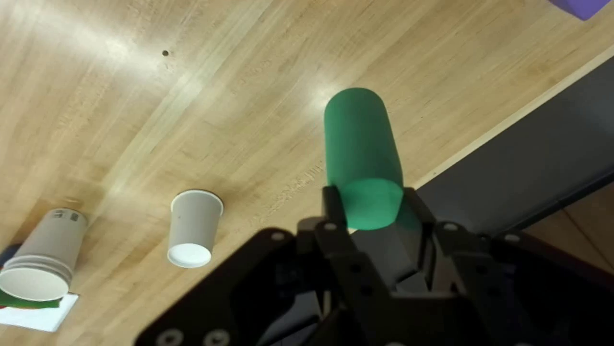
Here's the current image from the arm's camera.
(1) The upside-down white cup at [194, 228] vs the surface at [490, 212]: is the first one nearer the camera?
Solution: Yes
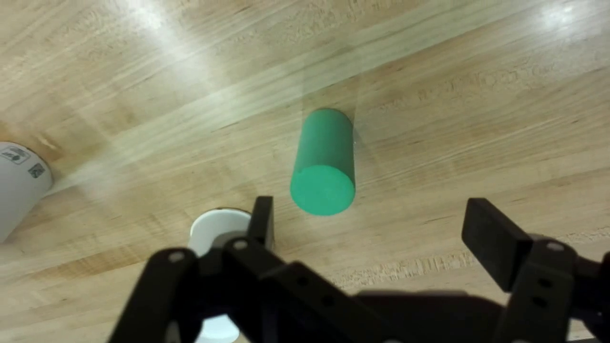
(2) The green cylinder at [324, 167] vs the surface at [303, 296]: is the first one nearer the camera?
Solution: No
